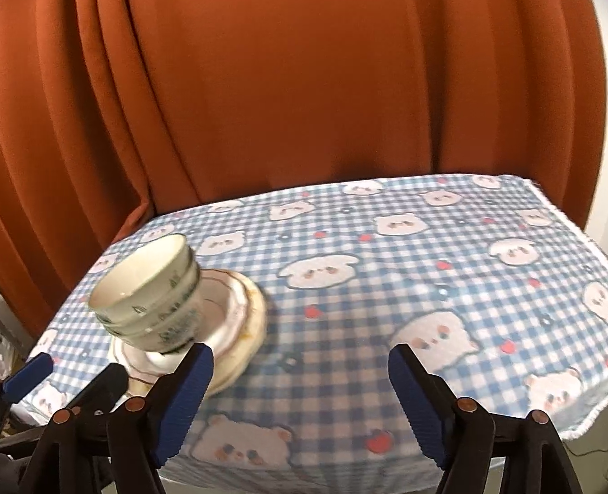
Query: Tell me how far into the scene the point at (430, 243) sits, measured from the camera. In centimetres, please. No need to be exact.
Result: Somewhere near 42 cm.
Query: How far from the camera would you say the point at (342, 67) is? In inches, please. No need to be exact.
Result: I'd say 20 in.
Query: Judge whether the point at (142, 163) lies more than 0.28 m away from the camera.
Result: Yes.
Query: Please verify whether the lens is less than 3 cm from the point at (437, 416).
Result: No.
